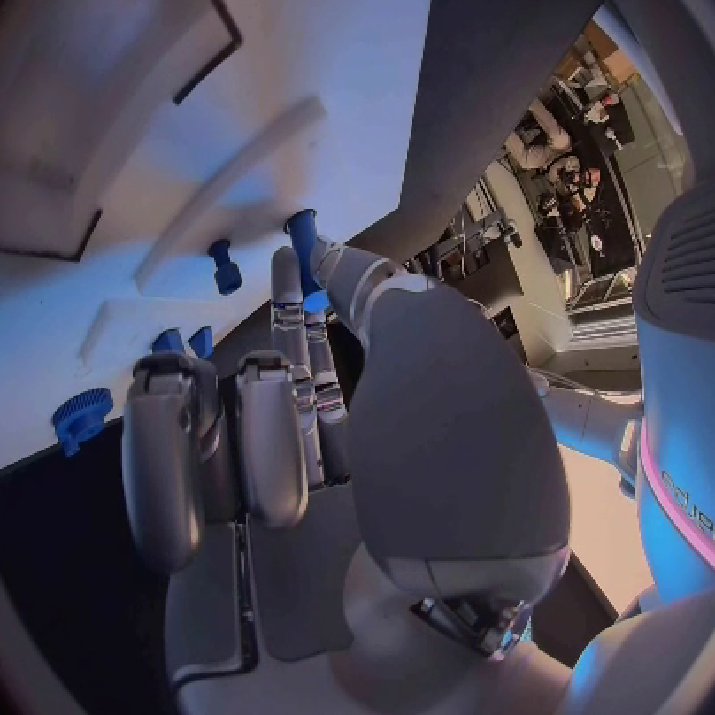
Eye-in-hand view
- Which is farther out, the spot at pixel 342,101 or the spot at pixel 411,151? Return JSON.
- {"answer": "spot at pixel 411,151"}
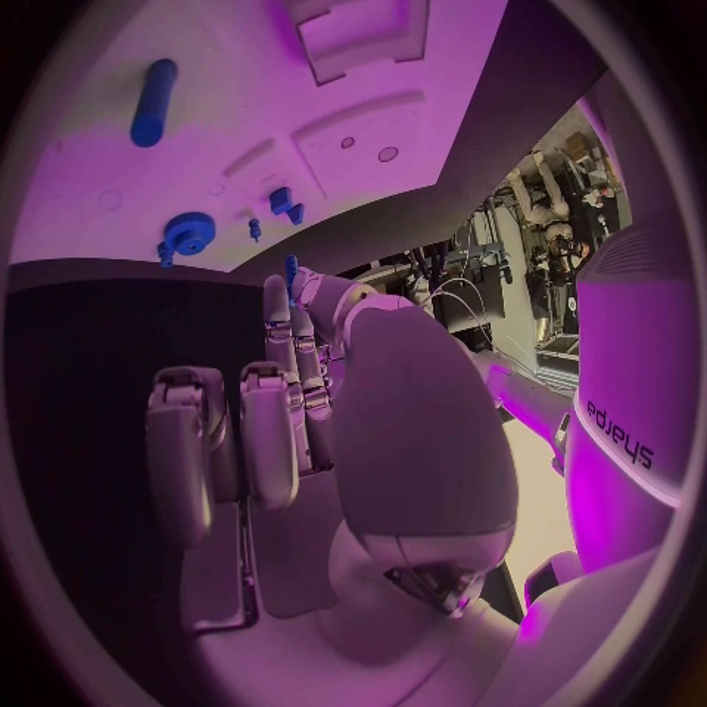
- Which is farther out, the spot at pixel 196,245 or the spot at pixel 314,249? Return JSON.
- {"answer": "spot at pixel 314,249"}
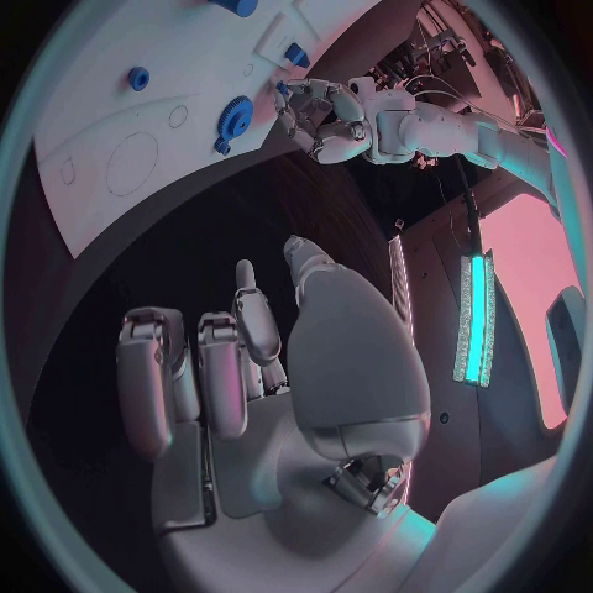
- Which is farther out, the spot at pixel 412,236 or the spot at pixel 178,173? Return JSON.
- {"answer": "spot at pixel 412,236"}
